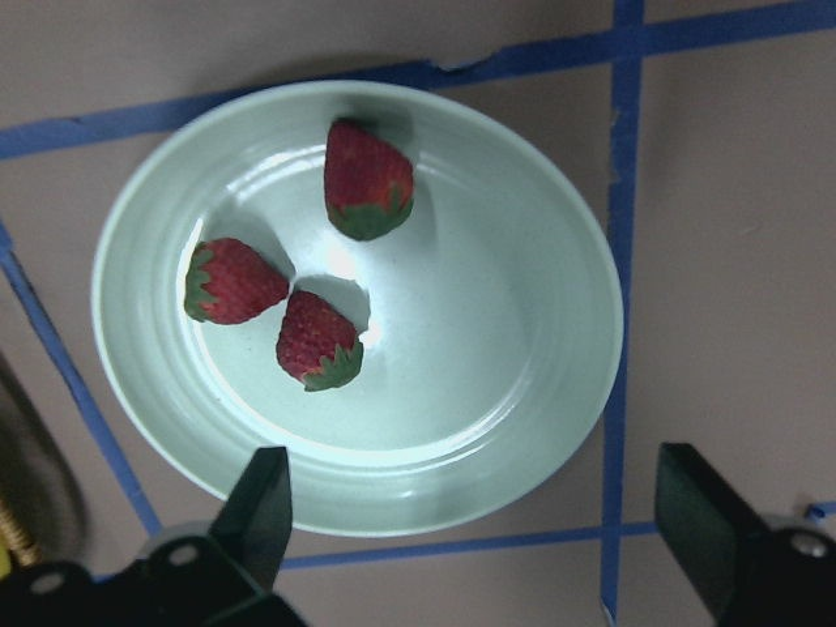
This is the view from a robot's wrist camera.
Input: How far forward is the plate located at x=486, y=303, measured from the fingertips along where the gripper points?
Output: Roughly 3.3 inches.
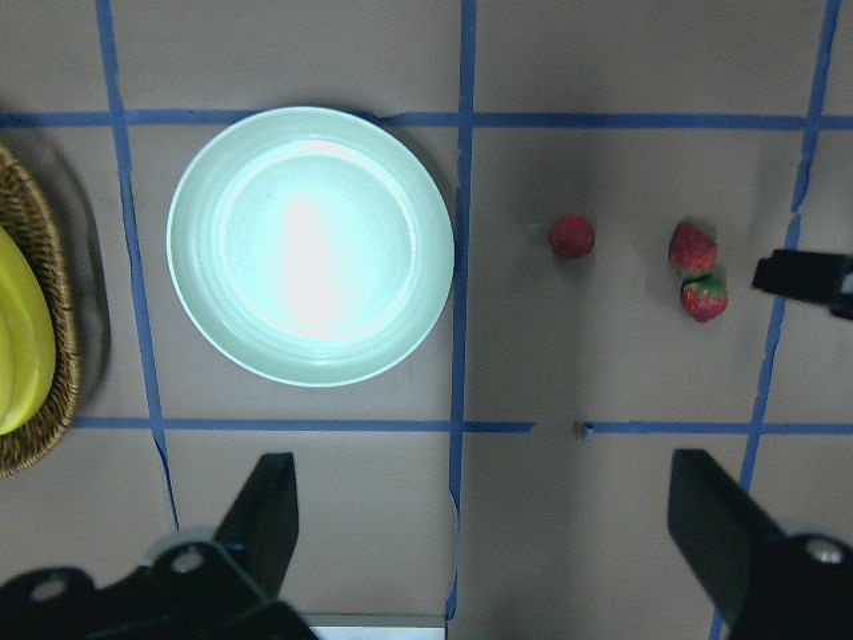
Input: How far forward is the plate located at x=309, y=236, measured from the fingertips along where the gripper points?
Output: Roughly 11.5 inches.
